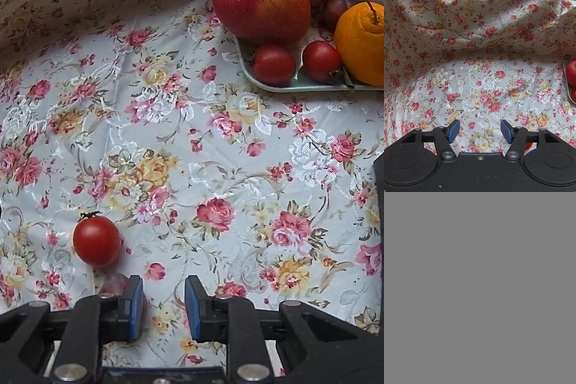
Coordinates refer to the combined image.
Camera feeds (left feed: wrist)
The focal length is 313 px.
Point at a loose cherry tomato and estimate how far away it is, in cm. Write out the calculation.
Pixel: (96, 241)
Endpoints: (75, 225), (118, 256)
Apparent span = sqrt((118 - 75)^2 + (256 - 225)^2) = 53 px
True span: about 3.6 cm
Distance from the camera = focal length * true span / apparent span = 313 * 3.6 / 53 = 21.3 cm
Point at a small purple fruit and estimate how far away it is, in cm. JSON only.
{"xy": [114, 283], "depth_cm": 19.8}
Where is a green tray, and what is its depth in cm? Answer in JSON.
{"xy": [293, 84], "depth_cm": 22.1}
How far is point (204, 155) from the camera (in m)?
0.227
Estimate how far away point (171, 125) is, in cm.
23.8
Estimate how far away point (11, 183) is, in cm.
25.9
